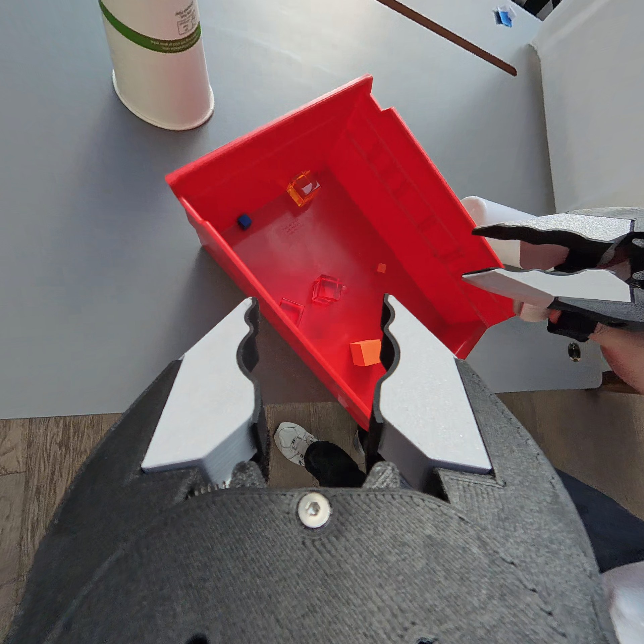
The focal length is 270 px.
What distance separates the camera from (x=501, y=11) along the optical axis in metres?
0.516

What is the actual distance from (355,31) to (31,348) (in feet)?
1.762

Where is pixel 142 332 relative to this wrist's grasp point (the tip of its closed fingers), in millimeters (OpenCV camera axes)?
(-161, 24, 91)

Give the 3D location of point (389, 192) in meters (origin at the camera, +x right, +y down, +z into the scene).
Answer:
(0.076, -0.146, 0.304)

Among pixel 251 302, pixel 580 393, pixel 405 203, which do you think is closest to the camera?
pixel 251 302

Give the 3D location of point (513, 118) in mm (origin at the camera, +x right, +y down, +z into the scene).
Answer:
(349, -370, 492)

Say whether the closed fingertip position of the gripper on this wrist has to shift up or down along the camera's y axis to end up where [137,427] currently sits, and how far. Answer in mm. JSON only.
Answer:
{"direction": "down", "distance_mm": 42}

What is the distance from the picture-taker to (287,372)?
0.287 m

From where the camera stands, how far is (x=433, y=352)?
94 mm

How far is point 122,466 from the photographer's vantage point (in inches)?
2.41

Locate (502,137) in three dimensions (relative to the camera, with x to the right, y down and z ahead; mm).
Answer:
(317, -323, 474)

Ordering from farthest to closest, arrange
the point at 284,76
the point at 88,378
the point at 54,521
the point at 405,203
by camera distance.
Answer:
the point at 284,76, the point at 405,203, the point at 88,378, the point at 54,521

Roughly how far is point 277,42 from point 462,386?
0.452m

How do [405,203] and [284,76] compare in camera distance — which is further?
[284,76]

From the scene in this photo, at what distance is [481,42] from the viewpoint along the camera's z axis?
485 millimetres

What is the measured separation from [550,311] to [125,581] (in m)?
0.294

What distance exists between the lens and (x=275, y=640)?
3.7 centimetres

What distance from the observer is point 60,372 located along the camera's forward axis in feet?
0.718

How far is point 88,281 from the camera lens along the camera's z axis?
234 mm

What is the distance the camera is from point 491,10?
510 mm

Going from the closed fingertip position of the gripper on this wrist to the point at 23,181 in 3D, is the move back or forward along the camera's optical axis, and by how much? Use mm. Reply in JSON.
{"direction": "forward", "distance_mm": 73}

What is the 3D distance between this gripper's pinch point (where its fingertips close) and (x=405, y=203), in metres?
0.211

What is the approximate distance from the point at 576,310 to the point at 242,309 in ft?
0.745

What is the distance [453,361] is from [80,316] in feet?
0.934

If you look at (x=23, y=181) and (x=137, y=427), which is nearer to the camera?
(x=137, y=427)

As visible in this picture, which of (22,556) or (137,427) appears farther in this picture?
(22,556)

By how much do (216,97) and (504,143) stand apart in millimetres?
474
